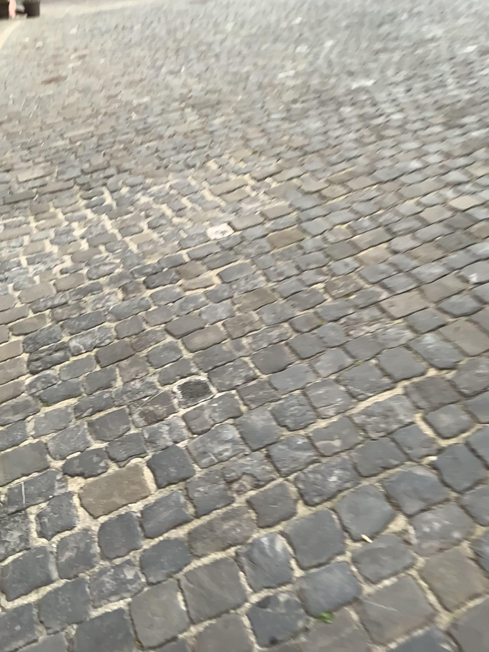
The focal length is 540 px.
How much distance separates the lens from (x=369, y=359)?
1938 mm

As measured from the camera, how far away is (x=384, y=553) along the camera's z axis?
138 centimetres

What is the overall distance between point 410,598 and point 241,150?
3.09 meters

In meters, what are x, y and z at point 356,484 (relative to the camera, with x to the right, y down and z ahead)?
(0.32, 0.46, 1.55)

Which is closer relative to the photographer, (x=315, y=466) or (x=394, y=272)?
(x=315, y=466)

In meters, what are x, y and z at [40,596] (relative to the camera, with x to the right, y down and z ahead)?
(-0.53, 0.70, 1.39)

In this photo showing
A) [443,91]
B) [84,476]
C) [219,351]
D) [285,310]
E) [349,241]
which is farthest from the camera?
[443,91]

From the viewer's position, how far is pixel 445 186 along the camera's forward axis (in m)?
2.90

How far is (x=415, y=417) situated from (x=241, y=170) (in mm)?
2223

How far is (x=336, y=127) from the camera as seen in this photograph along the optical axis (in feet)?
12.6

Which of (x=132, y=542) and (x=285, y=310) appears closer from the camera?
(x=132, y=542)

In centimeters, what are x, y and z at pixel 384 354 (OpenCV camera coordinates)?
(50, 11, 195)

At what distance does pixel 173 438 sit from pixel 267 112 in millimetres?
3317

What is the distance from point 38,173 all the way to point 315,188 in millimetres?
2050

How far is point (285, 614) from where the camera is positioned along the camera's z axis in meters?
1.28

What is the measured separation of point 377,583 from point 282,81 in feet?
15.2

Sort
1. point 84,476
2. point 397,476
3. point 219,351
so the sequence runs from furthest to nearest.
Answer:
point 219,351 → point 84,476 → point 397,476

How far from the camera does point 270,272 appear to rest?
2449 millimetres

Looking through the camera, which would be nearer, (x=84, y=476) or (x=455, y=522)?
(x=455, y=522)

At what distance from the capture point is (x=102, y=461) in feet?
5.67

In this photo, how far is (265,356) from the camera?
2.03m

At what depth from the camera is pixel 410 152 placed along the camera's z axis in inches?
130

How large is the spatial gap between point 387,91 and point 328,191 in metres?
1.86
